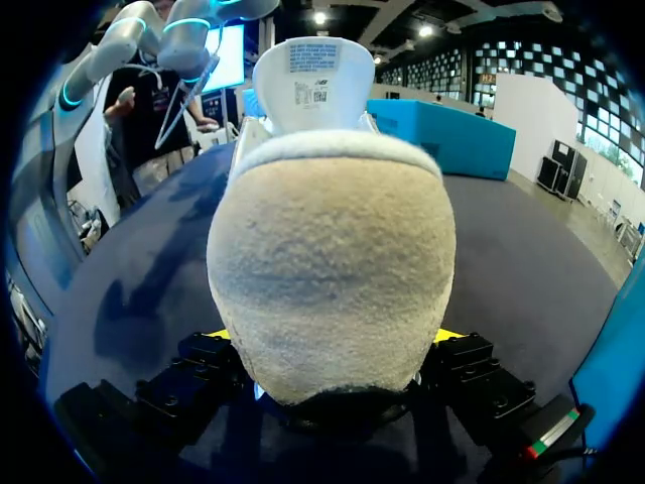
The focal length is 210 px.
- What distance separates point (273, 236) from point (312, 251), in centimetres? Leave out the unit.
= 1.0
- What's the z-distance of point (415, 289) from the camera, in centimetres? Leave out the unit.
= 5.2
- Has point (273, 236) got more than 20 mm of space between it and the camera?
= Yes.
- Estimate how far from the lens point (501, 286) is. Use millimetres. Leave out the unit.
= 149
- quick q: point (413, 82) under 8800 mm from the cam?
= Yes.
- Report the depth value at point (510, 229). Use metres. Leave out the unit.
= 0.224
